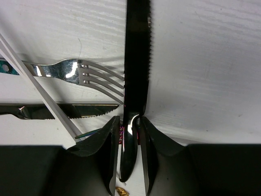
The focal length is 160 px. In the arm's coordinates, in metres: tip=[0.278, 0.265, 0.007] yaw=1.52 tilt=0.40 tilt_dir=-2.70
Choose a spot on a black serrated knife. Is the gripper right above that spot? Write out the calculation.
Black serrated knife: at (136, 61)
Going straight down, the gripper lands at: (129, 119)
Error right in the image: about 0.007 m
Error up in the image: about 0.054 m
Image right, in the arm's axes = (cos(yaw), sin(yaw)) = (cos(1.52), sin(1.52)) = (0.051, 0.999)
Image up, in the arm's axes = (-sin(yaw), cos(yaw)) = (-0.999, 0.051)
Move = error right * image right + error up * image up = 0.007 * (0.051, 0.999) + 0.054 * (-0.999, 0.051) = (-0.054, 0.010) m
New position = tip + move = (0.278, 0.265) + (-0.054, 0.010) = (0.224, 0.275) m
Distance to move = sqrt((-0.054)^2 + 0.010^2) = 0.055 m
Lined up (within 0.02 m)? 0.055 >= 0.02, so no
